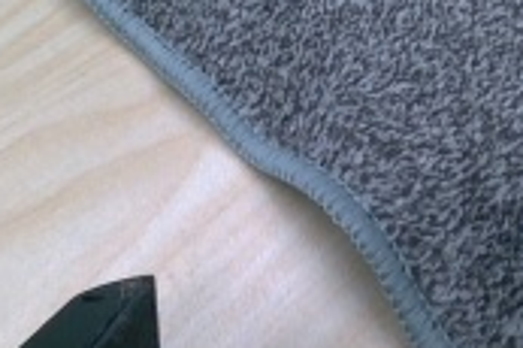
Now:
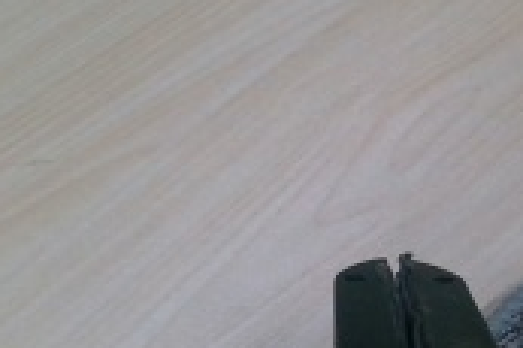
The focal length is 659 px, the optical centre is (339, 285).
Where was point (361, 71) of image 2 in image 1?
out of view
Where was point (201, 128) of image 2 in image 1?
out of view
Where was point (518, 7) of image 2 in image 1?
out of view
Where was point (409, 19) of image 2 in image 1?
out of view
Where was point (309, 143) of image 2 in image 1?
out of view
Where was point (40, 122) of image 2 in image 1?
out of view
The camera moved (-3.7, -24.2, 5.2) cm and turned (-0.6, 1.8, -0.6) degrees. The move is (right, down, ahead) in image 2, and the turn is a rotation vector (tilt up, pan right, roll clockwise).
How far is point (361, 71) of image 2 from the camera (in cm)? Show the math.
Same point in image 1: out of view, so can't triangulate
Estimated depth ≈ 19.6 cm
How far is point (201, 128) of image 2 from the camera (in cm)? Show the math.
Same point in image 1: out of view, so can't triangulate
Estimated depth ≈ 19.3 cm
